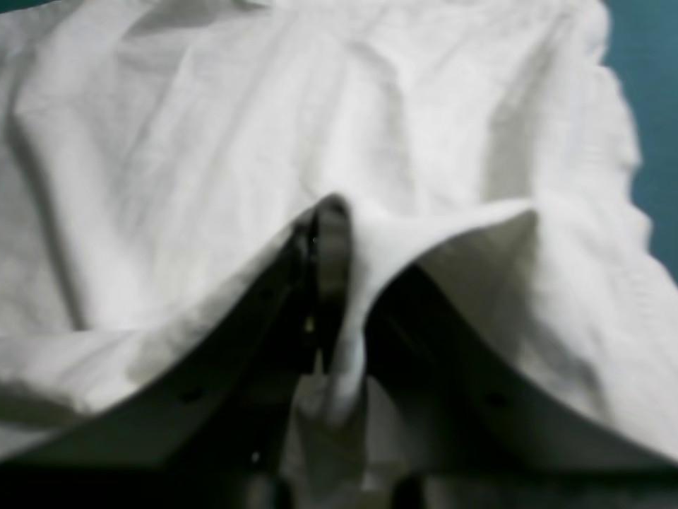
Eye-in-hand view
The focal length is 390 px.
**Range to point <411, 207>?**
20.4 centimeters.

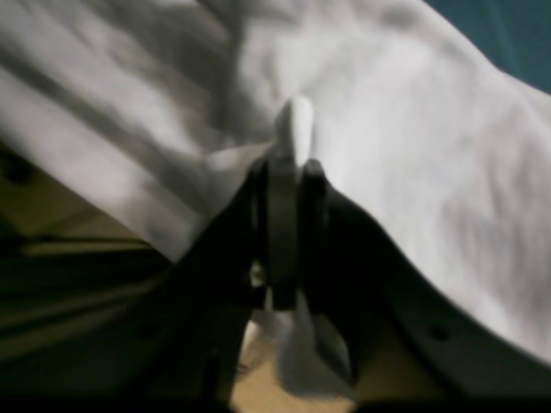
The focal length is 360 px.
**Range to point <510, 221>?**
14.0 centimeters.

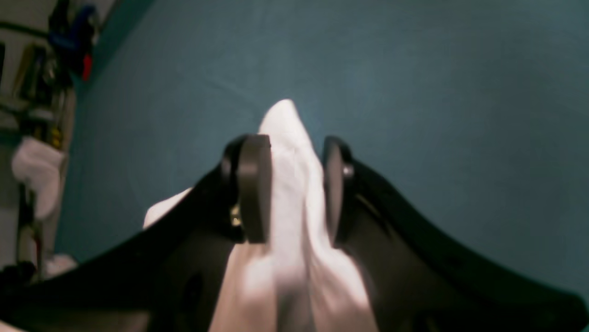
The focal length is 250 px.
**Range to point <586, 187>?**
7.0 centimeters.

